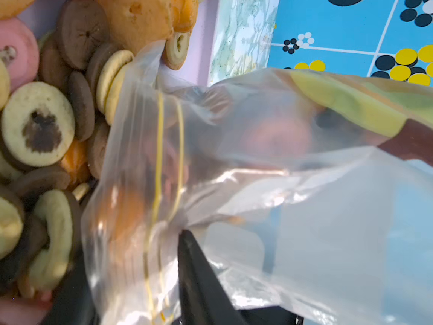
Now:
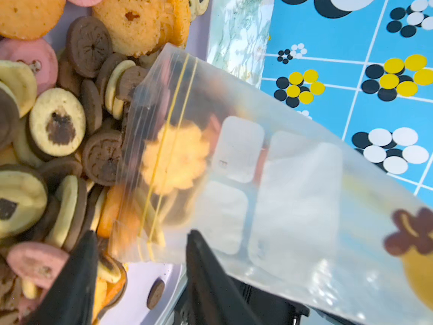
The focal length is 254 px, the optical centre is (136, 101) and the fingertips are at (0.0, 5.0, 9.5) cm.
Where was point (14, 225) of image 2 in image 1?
out of view
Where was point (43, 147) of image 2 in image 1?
[18, 156]
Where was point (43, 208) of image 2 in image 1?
[17, 236]
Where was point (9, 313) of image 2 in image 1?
out of view
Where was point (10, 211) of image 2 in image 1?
out of view
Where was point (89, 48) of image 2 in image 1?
[82, 36]
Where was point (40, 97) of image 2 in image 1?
[15, 93]
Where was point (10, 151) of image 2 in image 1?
out of view
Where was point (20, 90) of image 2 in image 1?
out of view
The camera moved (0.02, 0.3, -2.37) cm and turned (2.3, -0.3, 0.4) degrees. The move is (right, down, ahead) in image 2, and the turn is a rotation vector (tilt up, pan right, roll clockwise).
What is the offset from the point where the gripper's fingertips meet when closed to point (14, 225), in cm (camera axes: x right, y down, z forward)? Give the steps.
Match in image 1: out of view, so can't triangulate
Estimated depth ≈ 10.7 cm
Right of the camera ≈ -5.2 cm
Down from the camera ≈ 4.9 cm
From the fingertips = (right, down, depth) − fingertips = (-5.2, 4.9, 10.7) − (0.0, 5.0, 9.5) = (-5.2, -0.1, 1.2) cm
Would the fingertips close on that exact spot? no
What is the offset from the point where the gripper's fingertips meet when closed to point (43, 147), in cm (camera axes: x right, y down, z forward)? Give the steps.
Match in image 1: (18, 156)
Lens distortion: small
Without the rotation = (18, 156) rotated by (-2.3, 0.3, -0.4) degrees = (19, 167)
Shift in x = 19 − 43 = -24 px
Pixels from centre = 19 − 136 = -117 px
Depth = (focal length × move right − pixels from centre × move ahead) ÷ shift = (254 × 0.02 − (-117) × (-2.37)) ÷ (-24) = (5.08 − 277.29) ÷ (-24) = -272.21 ÷ (-24) = 11.3 cm
Right of the camera = (x − centre x) × depth ÷ focal length = (43 − 136) × 11.3 ÷ 254 = -4.1 cm
Down from the camera = (y − centre y) × depth ÷ focal length = (147 − 101) × 11.3 ÷ 254 = 2.0 cm
From the fingertips = (right, down, depth) − fingertips = (-4.1, 2.0, 11.3) − (0.0, 5.0, 9.5) = (-4.1, -3.0, 1.8) cm
Would the fingertips close on that exact spot? no
